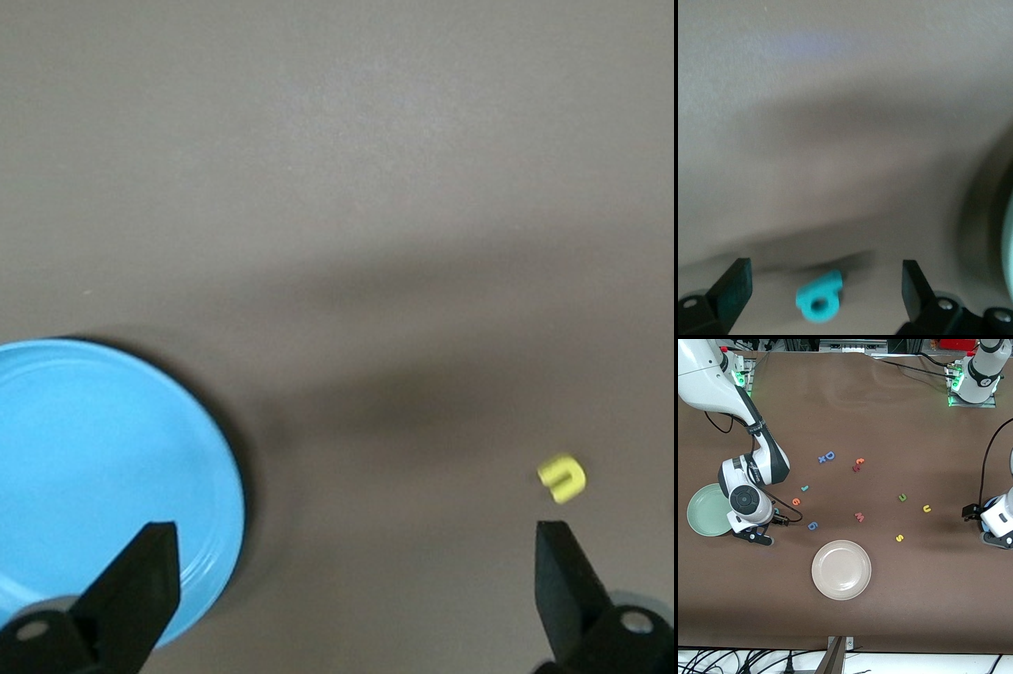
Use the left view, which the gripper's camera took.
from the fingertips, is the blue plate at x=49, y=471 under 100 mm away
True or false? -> False
